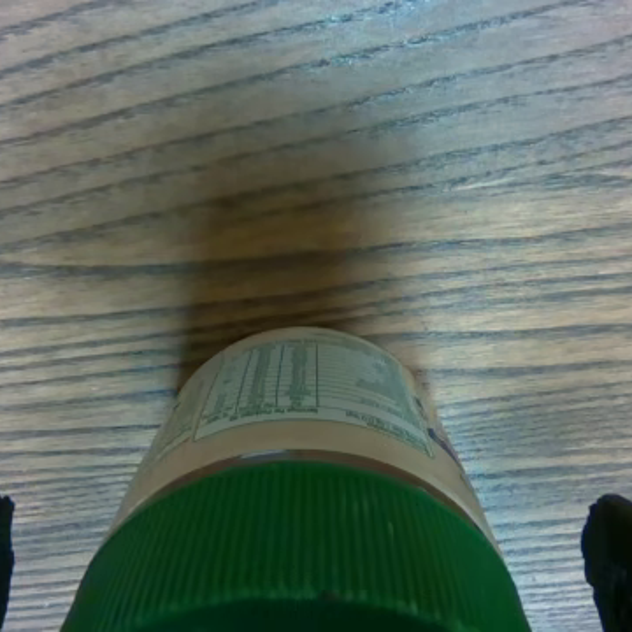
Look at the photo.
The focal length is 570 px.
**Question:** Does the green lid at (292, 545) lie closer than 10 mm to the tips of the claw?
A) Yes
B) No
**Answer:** B) No

